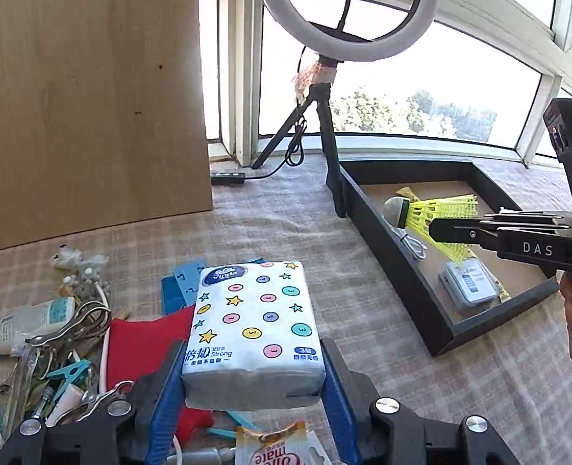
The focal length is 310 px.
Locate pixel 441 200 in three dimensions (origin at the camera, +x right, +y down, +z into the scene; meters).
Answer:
(0.127, -0.028, 0.233)

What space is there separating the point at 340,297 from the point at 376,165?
0.866 ft

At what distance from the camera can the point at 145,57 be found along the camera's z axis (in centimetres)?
30.4

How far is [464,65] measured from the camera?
570 mm

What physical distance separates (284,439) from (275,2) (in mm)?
435

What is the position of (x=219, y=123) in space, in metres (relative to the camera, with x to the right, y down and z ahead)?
(-0.112, -0.192, 0.517)

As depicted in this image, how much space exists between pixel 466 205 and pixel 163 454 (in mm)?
264

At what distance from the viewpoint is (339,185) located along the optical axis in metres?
0.442

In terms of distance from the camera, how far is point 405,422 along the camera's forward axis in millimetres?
64

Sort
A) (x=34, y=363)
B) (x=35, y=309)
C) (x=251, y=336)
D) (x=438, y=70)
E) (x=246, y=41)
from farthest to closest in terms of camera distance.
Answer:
(x=438, y=70)
(x=246, y=41)
(x=35, y=309)
(x=34, y=363)
(x=251, y=336)

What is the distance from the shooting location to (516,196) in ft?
1.992

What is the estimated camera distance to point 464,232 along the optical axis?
7.66 inches

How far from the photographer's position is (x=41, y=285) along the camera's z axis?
305 mm

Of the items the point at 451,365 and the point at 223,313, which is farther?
the point at 451,365

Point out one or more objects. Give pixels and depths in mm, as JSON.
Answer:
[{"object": "shuttlecock", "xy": [419, 215], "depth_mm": 241}, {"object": "tray", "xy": [392, 255], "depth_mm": 362}, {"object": "plywood board", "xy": [50, 97], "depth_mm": 278}, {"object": "white tube bottle", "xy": [29, 324], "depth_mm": 220}, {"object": "red-and-white coffee sachet", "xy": [274, 464], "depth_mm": 197}, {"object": "soft plastic tissue pack", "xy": [254, 326], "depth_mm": 109}]

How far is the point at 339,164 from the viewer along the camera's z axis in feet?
1.435

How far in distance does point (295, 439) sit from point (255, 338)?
16.6 centimetres

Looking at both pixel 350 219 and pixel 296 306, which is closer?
pixel 296 306
